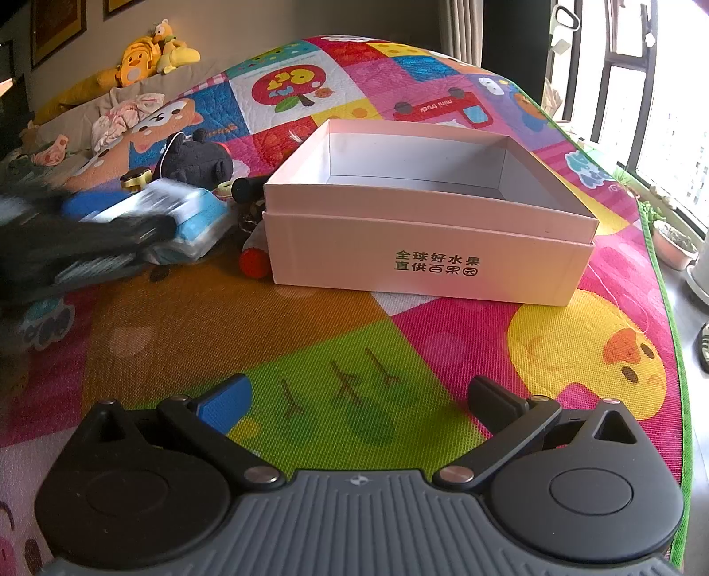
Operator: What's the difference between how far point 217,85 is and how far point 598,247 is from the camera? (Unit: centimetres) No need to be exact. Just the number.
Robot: 23
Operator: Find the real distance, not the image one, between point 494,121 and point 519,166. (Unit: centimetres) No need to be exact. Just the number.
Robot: 25
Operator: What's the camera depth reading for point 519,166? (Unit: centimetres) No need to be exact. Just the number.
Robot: 27
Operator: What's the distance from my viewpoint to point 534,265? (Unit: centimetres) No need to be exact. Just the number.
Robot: 17
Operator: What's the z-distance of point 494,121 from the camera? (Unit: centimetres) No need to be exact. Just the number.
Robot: 45
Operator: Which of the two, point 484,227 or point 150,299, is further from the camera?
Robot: point 150,299
